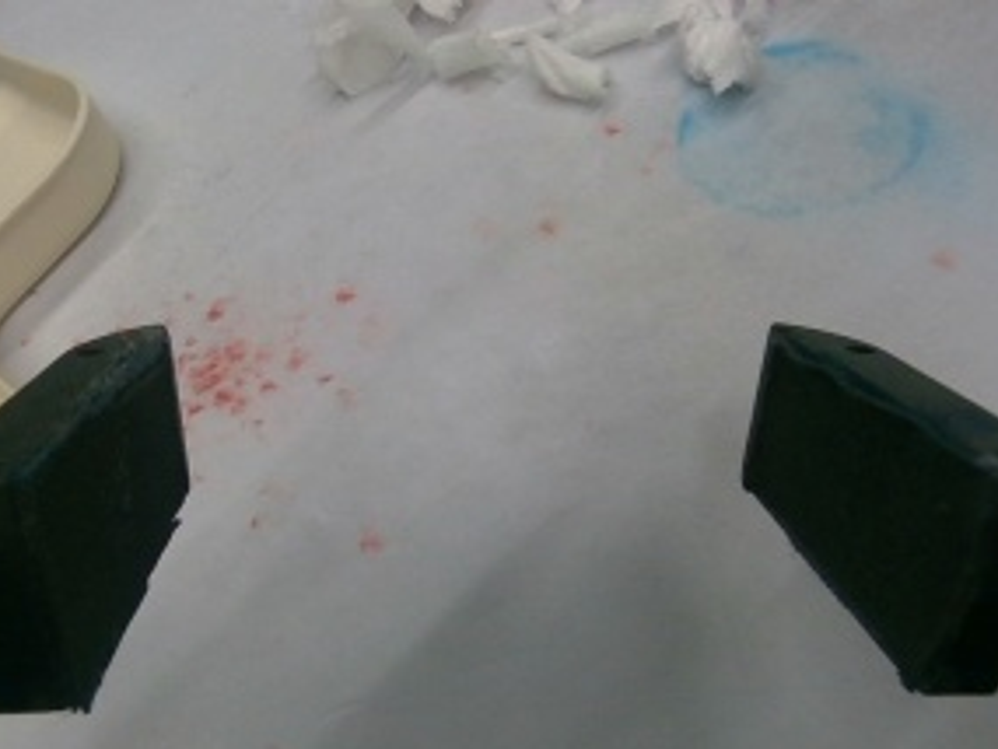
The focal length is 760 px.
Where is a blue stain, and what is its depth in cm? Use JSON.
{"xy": [800, 148], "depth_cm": 15.0}
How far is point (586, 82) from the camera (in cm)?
17.4
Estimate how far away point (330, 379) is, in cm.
15.7
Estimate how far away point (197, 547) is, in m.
0.146
